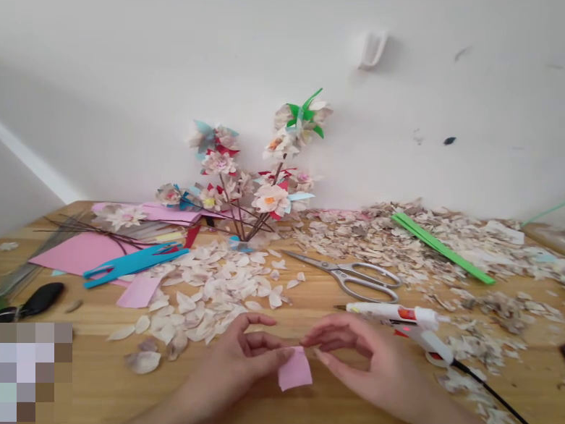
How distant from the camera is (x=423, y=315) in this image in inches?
9.63

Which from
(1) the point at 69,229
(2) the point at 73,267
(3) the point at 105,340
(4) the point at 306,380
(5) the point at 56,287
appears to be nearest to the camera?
(4) the point at 306,380

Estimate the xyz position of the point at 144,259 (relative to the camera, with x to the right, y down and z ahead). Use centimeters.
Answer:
(-23.0, 10.6, 36.9)

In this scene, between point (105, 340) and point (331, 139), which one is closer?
point (105, 340)

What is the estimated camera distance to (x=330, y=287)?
0.377m

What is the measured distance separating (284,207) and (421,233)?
33.8cm

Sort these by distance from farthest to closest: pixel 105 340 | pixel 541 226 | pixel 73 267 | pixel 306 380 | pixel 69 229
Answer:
1. pixel 541 226
2. pixel 69 229
3. pixel 73 267
4. pixel 105 340
5. pixel 306 380

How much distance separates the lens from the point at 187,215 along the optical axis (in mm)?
520

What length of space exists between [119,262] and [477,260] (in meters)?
0.667

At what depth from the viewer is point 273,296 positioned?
34.3cm

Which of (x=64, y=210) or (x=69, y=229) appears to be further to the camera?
(x=64, y=210)

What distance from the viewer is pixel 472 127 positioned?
1.684ft

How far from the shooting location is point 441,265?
17.67 inches

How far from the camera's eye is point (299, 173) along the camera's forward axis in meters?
0.509

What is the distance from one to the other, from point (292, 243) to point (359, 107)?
0.385 m

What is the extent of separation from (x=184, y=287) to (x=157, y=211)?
270mm

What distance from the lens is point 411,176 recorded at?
0.581m

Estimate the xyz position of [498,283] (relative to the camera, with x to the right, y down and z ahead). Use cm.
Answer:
(39.3, 17.4, 42.2)

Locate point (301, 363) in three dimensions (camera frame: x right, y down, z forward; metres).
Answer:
(0.018, 0.195, 0.214)

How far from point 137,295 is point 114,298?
31 mm

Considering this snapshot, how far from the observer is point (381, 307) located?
27.5cm

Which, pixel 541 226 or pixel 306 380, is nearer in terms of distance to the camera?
pixel 306 380

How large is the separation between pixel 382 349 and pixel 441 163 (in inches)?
22.15
